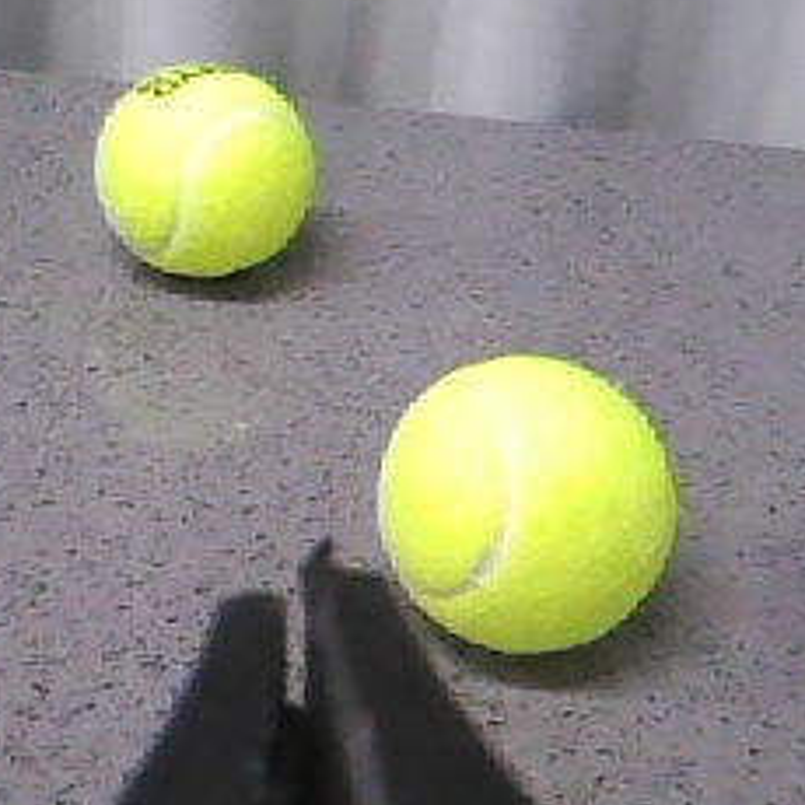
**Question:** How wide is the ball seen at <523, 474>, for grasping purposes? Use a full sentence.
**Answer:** The ball seen at <523, 474> is approximately 66 millimeters in width.

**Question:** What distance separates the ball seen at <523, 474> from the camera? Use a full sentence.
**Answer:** From where the picture was taken, the ball seen at <523, 474> is about 370 millimeters away.

